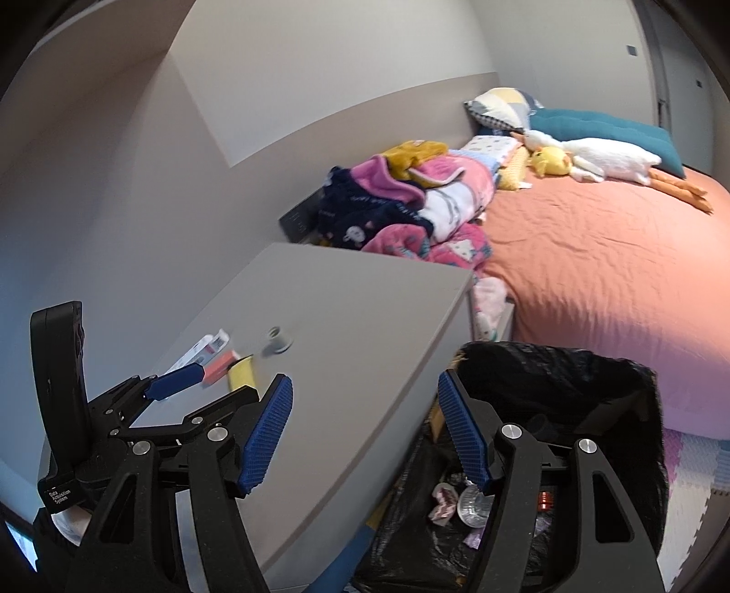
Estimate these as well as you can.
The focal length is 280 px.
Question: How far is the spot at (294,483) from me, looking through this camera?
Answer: 9.2 inches

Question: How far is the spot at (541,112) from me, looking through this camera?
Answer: 46.9 inches

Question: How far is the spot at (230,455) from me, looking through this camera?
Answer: 2.7 inches

